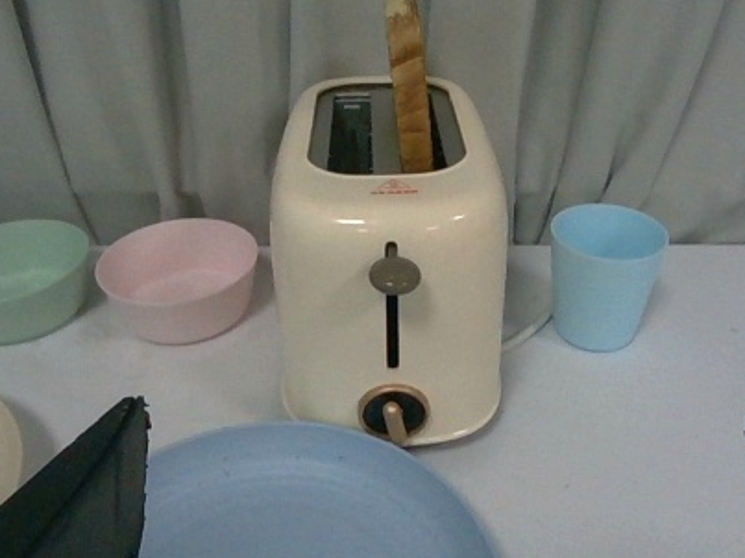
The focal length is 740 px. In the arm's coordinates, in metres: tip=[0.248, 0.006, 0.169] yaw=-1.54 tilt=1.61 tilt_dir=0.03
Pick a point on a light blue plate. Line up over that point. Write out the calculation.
Light blue plate: at (304, 551)
Going straight down, the gripper lands: below the image
Gap right in the image ≈ -0.045 m
Gap up in the image ≈ 0.175 m
Image right, in the arm's axes = (cos(yaw), sin(yaw)) = (cos(-1.54), sin(-1.54)) = (0.031, -1.000)
Image up, in the arm's axes = (-sin(yaw), cos(yaw)) = (1.000, 0.031)
Move = gap right × image right + gap up × image up = -0.045 × (0.031, -1.000) + 0.175 × (1.000, 0.031) = (0.174, 0.050) m
Goal = tip + move = (0.248, 0.006) + (0.174, 0.050) = (0.422, 0.056) m
Distance to move = √(0.174² + 0.050²) = 0.181 m
Lined up before the move (within 0.02 m)? 0.181 ≥ 0.02, so no
